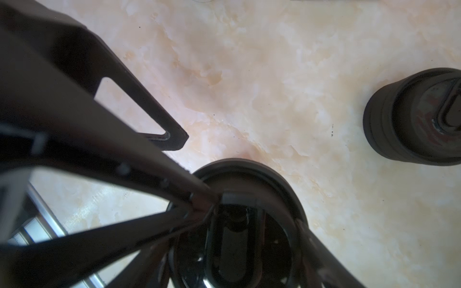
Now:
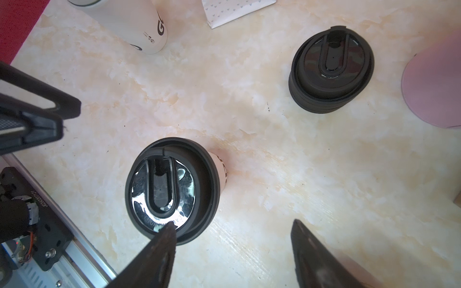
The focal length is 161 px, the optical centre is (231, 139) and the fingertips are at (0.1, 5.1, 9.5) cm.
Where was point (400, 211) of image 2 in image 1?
[431, 281]
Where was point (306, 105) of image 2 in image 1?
[384, 147]
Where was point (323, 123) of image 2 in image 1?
[386, 170]
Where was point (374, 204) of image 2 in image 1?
[408, 269]
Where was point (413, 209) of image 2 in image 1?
[443, 284]
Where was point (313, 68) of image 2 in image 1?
[427, 113]
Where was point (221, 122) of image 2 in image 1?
[270, 130]
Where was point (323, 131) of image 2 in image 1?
[384, 179]
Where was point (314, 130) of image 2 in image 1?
[374, 175]
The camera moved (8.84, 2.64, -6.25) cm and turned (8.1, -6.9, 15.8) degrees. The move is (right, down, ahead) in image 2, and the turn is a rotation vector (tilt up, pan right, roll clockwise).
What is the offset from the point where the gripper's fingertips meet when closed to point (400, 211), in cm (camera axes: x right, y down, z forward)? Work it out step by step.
Same point in image 1: (431, 281)
Lens distortion: small
Corrected for the turn = (431, 281) rotated by (-8.1, 6.9, -15.8) degrees = (577, 276)
Disparity in x = 577 - 400 = 177 px
Pixels from centre = 577 - 231 = 346 px
Depth = (focal length * move right - pixels from centre * move ahead) / disparity = (161 * 8.84 - 346 * (-6.25)) / 177 = (1423.24 - (-2162.5)) / 177 = 3585.74 / 177 = 20.3 cm
Right of the camera: about 21.4 cm
Down from the camera: about 8.5 cm
Offset = (right, down, depth) - fingertips = (21.4, 8.5, 20.3) - (0.1, 5.1, 9.5) = (21.3, 3.4, 10.8) cm
Between the fingers? no
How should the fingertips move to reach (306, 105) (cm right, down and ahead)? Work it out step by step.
Same point in image 1: (384, 147)
Lens distortion: small
Corrected for the turn = (384, 147) rotated by (-8.1, 6.9, -15.8) degrees = (424, 122)
Disparity in x = 424 - 306 = 118 px
Pixels from centre = 424 - 231 = 193 px
Depth = (focal length * move right - pixels from centre * move ahead) / disparity = (161 * 8.84 - 193 * (-6.25)) / 118 = (1423.24 - (-1206.25)) / 118 = 2629.49 / 118 = 22.3 cm
Right of the camera: about 10.5 cm
Down from the camera: about -4.4 cm
Offset = (right, down, depth) - fingertips = (10.5, -4.4, 22.3) - (0.1, 5.1, 9.5) = (10.4, -9.5, 12.8) cm
Between the fingers? no
